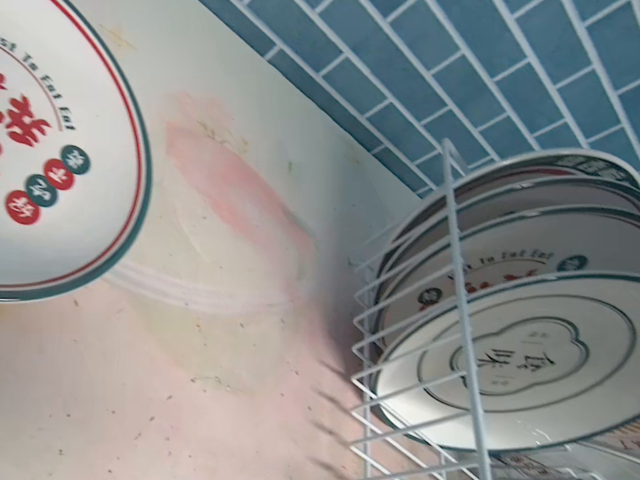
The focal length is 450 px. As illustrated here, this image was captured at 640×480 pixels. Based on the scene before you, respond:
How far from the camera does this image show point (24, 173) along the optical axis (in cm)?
21.5

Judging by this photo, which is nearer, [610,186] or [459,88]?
[610,186]

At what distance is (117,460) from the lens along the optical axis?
0.659 feet

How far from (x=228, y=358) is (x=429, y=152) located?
0.497m

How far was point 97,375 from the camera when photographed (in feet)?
0.687

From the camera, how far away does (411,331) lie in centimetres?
34.1

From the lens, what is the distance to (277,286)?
372 mm

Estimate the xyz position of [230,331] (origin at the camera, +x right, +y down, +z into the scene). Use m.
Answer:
(-0.062, 0.060, 0.306)

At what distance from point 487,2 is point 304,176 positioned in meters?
0.241

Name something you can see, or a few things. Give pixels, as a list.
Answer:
- white wire dish rack (455, 348)

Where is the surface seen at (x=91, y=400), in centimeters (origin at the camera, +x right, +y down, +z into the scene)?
(-11.4, 7.6, 20.1)

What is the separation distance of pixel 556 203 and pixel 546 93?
34.6cm

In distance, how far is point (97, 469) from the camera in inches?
7.48

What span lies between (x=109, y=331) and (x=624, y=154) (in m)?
0.761

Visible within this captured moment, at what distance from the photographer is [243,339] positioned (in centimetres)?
31.4

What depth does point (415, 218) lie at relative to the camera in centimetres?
40.6

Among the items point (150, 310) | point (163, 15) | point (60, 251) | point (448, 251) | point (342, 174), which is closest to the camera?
point (60, 251)

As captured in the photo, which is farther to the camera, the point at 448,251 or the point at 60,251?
the point at 448,251
